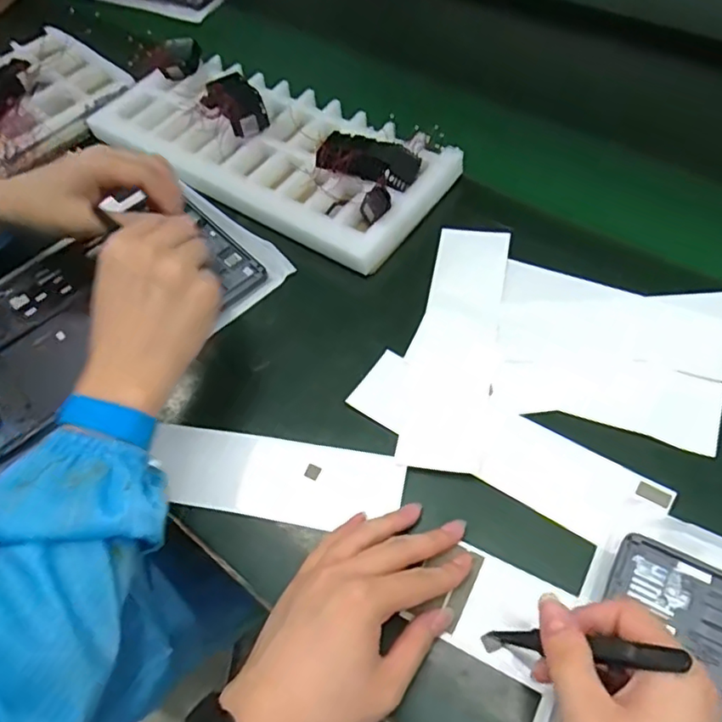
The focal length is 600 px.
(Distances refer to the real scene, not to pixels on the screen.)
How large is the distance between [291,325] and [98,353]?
0.153 metres

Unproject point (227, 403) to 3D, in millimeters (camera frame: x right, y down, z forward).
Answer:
(-103, 32, 458)

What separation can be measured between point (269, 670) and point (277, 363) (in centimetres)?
21.7

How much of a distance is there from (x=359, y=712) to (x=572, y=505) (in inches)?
7.06

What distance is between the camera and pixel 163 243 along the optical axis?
37.7 cm

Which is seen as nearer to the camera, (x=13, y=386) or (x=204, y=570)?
(x=13, y=386)

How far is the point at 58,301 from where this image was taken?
521mm

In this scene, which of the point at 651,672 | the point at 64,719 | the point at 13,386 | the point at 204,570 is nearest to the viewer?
the point at 651,672

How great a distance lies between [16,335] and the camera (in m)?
0.505

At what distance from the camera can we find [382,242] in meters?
0.501

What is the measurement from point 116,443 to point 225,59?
49.5 centimetres

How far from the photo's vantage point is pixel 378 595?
12.39 inches

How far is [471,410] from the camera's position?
0.423 metres

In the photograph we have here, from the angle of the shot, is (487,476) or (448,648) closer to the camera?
(448,648)

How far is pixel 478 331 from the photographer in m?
0.462

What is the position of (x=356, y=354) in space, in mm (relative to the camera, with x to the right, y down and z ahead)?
(-4, -5, 452)

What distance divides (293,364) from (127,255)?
5.54 inches

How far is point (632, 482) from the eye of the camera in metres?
0.385

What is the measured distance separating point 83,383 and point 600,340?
359mm

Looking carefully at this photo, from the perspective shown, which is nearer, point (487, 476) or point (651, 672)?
point (651, 672)

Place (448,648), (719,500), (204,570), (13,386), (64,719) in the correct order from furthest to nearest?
(204,570)
(13,386)
(719,500)
(448,648)
(64,719)

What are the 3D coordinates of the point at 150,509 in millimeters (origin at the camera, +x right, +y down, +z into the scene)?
(-117, 82, 331)

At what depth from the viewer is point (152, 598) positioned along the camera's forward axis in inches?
22.51
